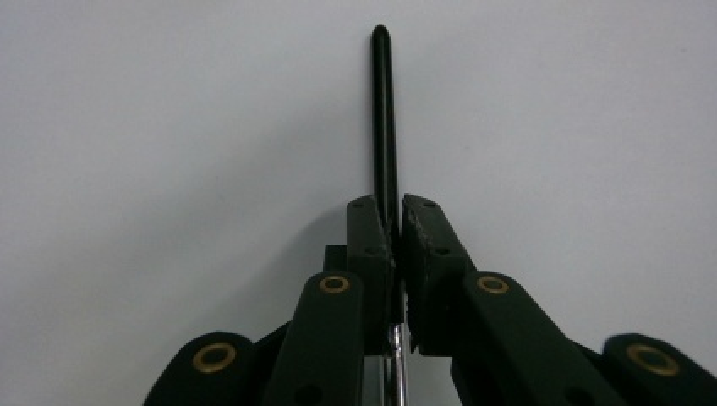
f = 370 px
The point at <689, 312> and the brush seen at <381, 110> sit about 4 inches from each other.
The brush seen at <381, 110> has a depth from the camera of 5 inches.
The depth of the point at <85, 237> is 5 inches.
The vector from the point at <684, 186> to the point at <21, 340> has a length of 8 inches.
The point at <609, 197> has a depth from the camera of 5 inches.
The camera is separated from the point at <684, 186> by 5 inches.
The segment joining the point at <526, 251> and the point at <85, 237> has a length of 5 inches.
